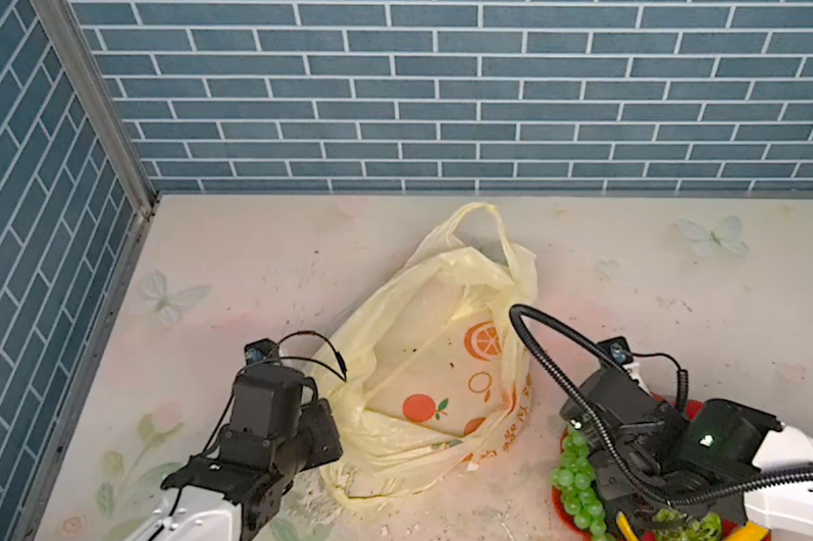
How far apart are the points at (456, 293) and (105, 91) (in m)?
0.594
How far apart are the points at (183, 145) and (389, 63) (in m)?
0.375
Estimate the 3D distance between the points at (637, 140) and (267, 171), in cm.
60.6
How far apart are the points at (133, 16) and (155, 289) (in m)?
0.388
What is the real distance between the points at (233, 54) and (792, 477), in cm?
89.6
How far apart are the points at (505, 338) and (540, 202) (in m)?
0.341
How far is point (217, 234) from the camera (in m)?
1.193
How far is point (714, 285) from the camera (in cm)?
111.9
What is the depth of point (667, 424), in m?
0.615
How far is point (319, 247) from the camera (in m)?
1.173
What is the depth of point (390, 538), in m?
0.878
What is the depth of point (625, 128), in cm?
116.9
